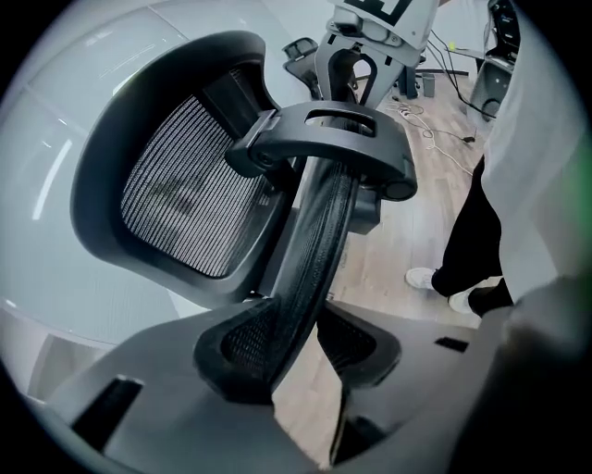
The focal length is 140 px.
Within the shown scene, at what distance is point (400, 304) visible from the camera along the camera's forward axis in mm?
629

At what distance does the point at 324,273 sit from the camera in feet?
0.282

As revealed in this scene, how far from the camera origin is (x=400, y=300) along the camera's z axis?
637 millimetres

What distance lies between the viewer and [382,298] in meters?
0.694

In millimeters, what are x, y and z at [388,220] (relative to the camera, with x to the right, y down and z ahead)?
(629, -104, 862)

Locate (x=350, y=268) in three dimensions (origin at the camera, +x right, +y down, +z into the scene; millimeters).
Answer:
(344, 214, 856)

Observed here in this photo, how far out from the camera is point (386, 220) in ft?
2.849

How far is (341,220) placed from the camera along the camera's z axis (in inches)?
3.60

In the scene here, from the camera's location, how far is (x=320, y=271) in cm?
8.6

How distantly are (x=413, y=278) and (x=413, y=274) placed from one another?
0.071 ft

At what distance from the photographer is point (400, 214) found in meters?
0.832

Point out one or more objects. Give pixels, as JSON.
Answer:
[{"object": "mesh backrest", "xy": [319, 241]}]
